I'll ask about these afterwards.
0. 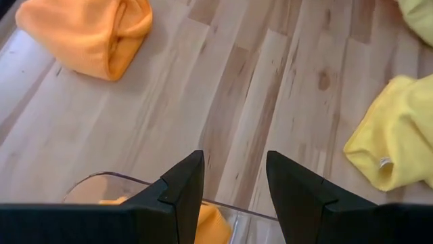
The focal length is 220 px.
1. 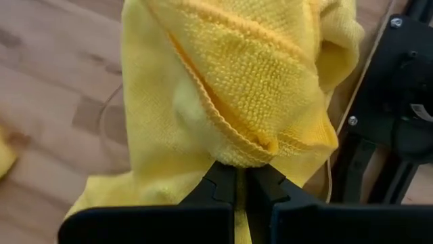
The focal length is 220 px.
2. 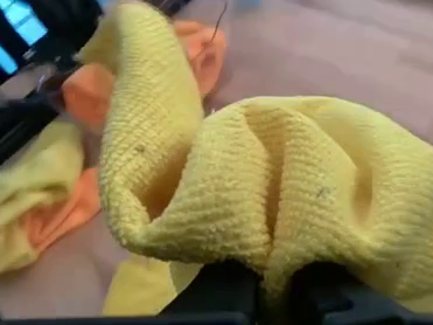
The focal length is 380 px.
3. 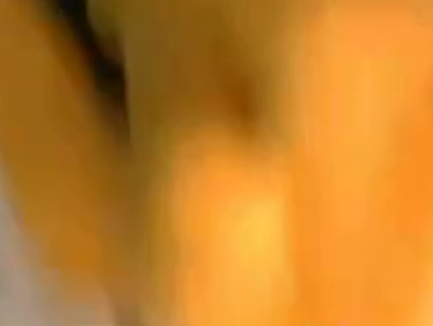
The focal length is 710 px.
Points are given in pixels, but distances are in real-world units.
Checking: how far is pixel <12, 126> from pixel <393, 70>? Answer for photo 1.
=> Pixel <393, 70> lies at a distance from pixel <12, 126> of about 42.6 cm.
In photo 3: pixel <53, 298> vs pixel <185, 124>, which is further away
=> As for pixel <53, 298> and pixel <185, 124>, the farther away is pixel <53, 298>.
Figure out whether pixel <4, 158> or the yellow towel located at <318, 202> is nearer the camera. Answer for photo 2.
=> From the camera's viewpoint, the closer of the yellow towel located at <318, 202> and pixel <4, 158> is the yellow towel located at <318, 202>.
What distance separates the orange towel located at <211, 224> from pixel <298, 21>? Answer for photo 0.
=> Straight-line distance, the orange towel located at <211, 224> to pixel <298, 21>: 34.1 cm.
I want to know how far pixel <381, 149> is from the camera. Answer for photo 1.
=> The distance between the lens and pixel <381, 149> is 25.3 cm.
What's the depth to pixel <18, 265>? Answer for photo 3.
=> Judging by eye, pixel <18, 265> is 33.1 cm from the camera.
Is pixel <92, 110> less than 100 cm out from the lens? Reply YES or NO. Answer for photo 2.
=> YES
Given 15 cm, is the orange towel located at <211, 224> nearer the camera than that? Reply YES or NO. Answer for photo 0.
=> NO
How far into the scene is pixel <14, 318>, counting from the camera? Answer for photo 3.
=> Measured from the camera, pixel <14, 318> is 31.9 cm away.
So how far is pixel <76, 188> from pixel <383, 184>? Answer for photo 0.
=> Measured point to point, pixel <76, 188> and pixel <383, 184> are 39.8 cm apart.
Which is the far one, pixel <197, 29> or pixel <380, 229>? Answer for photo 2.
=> Looking at pixel <197, 29> and pixel <380, 229>, the one further back is pixel <197, 29>.
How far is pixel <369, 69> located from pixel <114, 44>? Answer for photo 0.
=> Between pixel <369, 69> and pixel <114, 44>, the distance is 39.6 cm.
